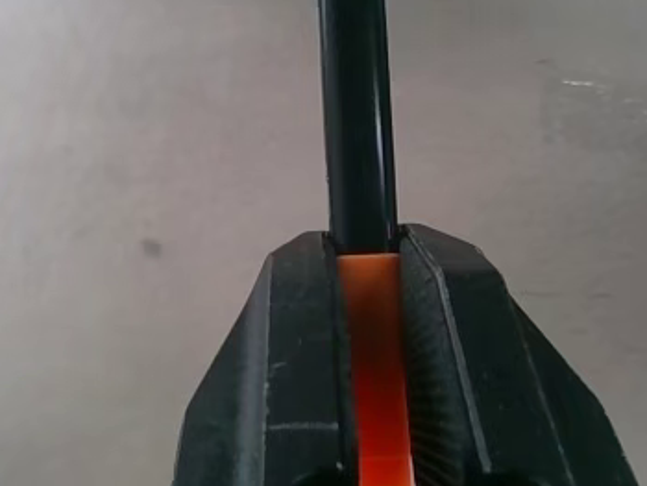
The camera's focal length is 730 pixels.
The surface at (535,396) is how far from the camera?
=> about 6.5 cm
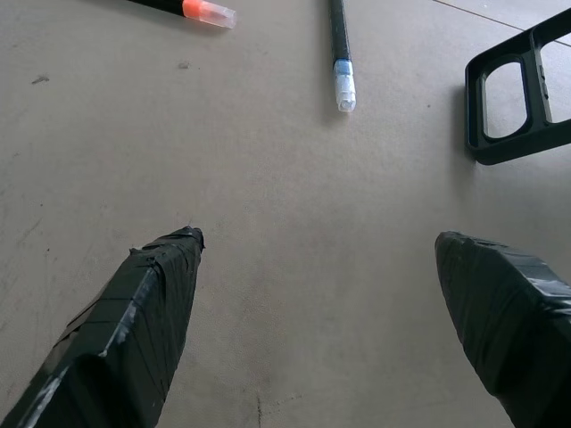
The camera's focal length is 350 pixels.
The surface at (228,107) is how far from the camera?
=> about 18.9 cm
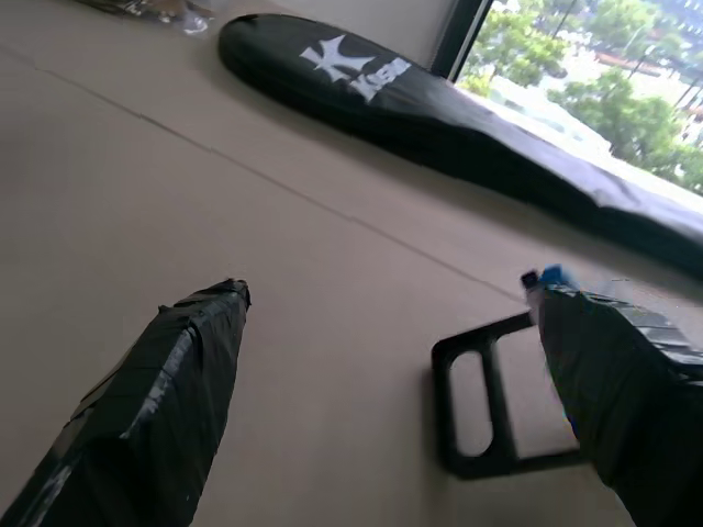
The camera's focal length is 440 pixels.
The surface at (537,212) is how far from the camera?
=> about 43.3 cm
